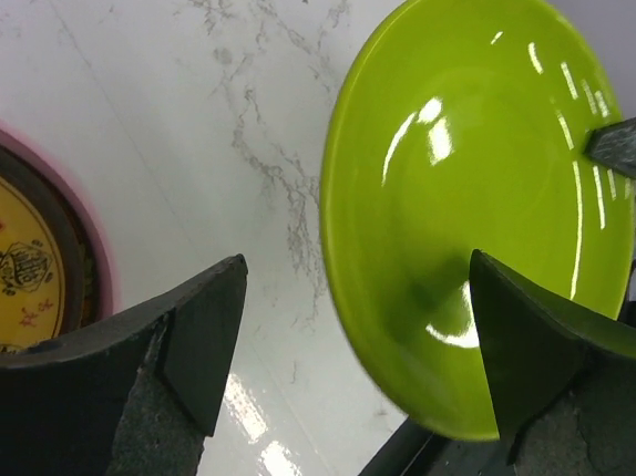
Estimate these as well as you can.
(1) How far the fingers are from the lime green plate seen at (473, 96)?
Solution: about 0.075 m
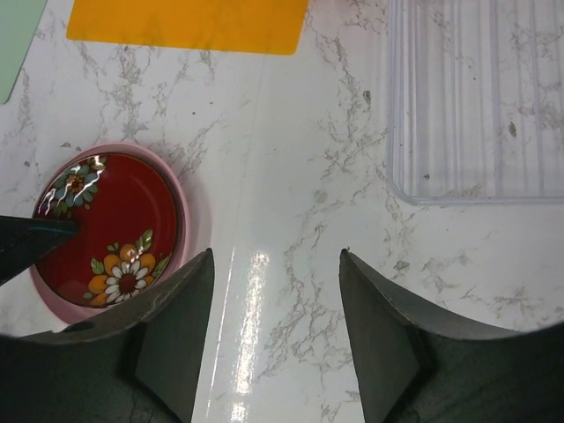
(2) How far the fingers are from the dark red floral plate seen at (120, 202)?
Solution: about 0.277 m
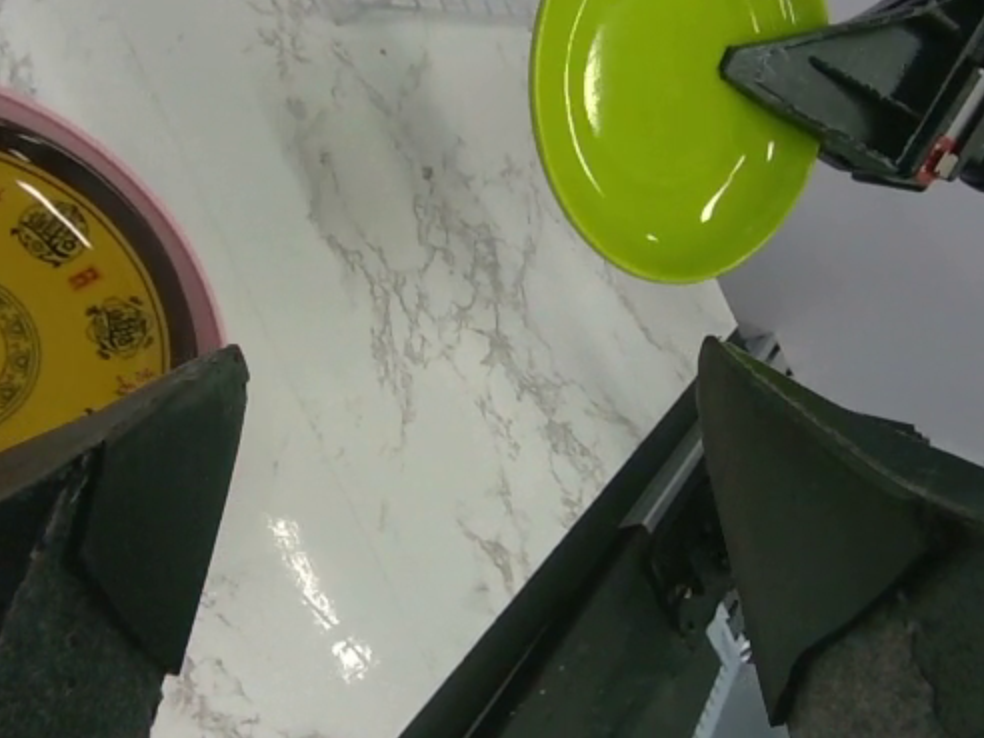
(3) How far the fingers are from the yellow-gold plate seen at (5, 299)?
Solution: about 0.185 m
